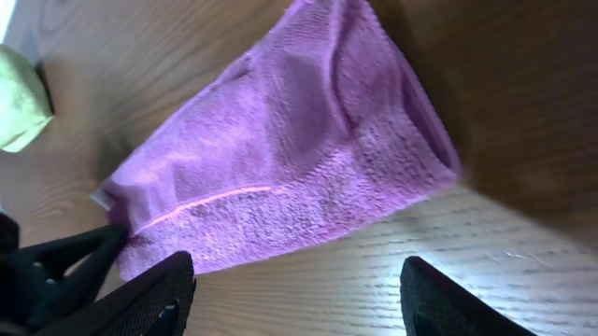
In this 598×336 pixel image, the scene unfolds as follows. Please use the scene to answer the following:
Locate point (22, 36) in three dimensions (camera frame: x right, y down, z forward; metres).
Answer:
(-0.441, -0.210, 0.486)

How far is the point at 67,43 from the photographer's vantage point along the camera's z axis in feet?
1.217

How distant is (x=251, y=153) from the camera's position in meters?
0.171

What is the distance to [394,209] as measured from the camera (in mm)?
130

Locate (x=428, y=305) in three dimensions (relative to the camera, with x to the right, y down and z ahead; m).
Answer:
(0.032, 0.034, 0.073)

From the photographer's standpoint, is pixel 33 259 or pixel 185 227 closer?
pixel 185 227

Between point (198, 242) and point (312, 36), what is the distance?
0.161 m

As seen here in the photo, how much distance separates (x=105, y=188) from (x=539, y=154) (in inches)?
12.57

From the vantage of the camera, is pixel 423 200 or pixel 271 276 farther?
pixel 271 276

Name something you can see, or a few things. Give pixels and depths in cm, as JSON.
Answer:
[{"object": "cloth", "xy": [291, 160], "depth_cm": 14.4}]

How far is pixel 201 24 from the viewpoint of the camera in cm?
21.1

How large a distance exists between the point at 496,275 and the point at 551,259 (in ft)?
0.063

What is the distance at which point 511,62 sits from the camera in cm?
10.8

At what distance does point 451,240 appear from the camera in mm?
127

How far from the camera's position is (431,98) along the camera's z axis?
12.6 cm

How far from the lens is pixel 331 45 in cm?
13.3

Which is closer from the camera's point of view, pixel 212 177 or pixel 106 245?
pixel 212 177

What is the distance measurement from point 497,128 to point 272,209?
0.112 m
